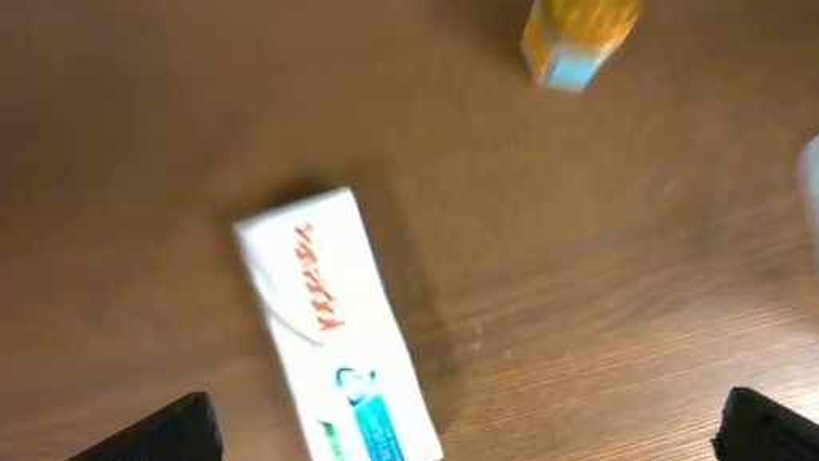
**Question:** After a quarter turn to the right, which edge would the small yellow bottle at (581,15) be closer to, the top or bottom? Return JSON.
**Answer:** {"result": "bottom"}

**Question:** A crop window starts centred on the image; to move it farther from the small yellow bottle at (581,15), should it slide right or left? Return JSON.
**Answer:** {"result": "left"}

